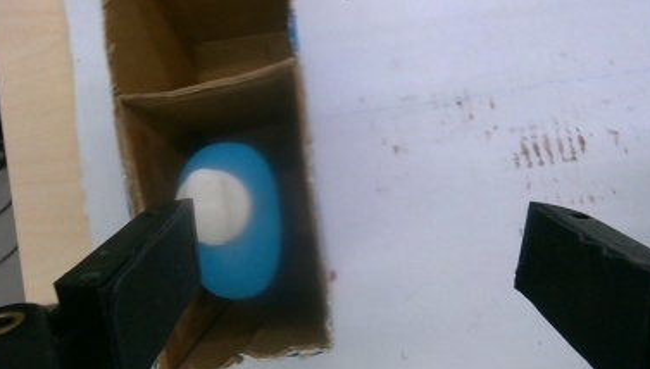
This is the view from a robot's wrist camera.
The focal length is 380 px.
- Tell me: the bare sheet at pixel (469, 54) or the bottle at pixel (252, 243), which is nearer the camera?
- The bottle.
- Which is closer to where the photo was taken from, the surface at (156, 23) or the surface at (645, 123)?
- The surface at (156, 23).
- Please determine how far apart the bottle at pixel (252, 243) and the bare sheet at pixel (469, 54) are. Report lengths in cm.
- 30.0 cm.
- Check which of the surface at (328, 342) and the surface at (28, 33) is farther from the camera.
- The surface at (28, 33).
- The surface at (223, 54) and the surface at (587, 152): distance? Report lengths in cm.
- 36.4 cm.
